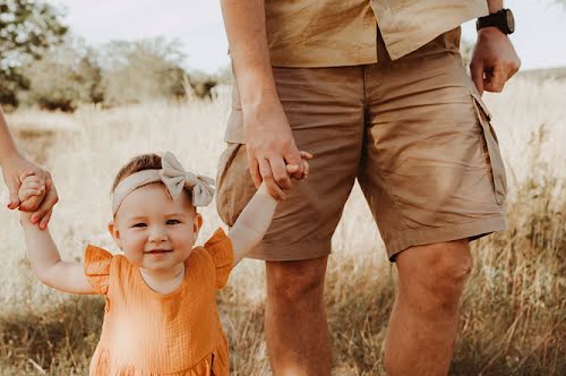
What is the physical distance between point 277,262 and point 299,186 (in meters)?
0.24

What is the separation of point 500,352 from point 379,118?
159 centimetres

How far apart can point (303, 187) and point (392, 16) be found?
0.51 meters

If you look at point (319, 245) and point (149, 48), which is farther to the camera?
point (149, 48)

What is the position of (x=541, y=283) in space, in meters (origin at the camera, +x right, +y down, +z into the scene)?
(1.27, 0.48, 4.20)

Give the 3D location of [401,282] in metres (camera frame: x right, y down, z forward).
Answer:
(0.34, 0.27, 2.41)

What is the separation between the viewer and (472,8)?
2.33 meters

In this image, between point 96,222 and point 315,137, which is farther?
point 96,222

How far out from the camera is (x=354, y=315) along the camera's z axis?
13.4ft

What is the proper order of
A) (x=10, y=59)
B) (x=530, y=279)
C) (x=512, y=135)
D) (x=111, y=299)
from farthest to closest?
(x=10, y=59), (x=512, y=135), (x=530, y=279), (x=111, y=299)

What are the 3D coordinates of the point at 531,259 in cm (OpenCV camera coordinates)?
(128, 38, 440)

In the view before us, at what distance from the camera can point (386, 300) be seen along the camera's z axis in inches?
170

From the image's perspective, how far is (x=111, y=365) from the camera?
6.04 feet

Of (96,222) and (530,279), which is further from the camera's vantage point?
(96,222)

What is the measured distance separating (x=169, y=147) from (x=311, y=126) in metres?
5.69

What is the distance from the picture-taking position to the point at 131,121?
1029 cm

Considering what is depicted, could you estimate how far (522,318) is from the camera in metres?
3.91

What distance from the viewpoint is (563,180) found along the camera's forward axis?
4955mm

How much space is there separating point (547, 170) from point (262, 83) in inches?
140

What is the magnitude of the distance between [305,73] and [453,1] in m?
0.43

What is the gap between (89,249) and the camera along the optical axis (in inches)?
72.8

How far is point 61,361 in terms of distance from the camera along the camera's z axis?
348 centimetres

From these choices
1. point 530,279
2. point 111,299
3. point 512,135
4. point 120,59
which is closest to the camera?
point 111,299
